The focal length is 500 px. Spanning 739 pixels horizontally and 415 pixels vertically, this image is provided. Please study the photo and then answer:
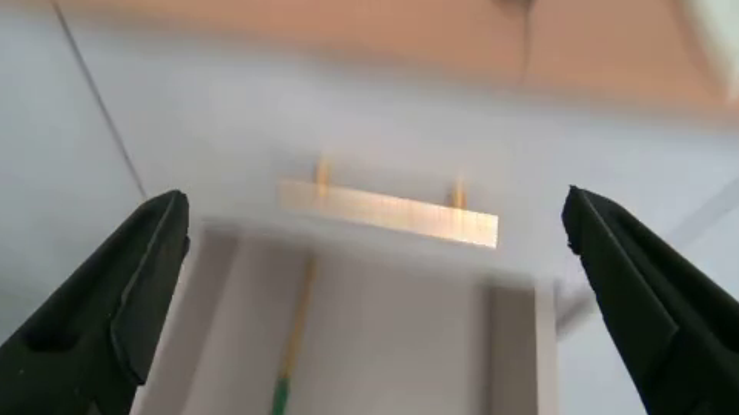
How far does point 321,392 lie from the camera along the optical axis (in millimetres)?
559

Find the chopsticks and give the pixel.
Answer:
(288,354)

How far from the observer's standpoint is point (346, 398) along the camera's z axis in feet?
1.827

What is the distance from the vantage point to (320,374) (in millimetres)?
568

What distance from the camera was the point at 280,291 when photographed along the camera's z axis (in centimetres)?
61.0

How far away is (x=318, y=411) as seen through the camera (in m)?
0.548

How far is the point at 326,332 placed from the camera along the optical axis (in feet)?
1.941
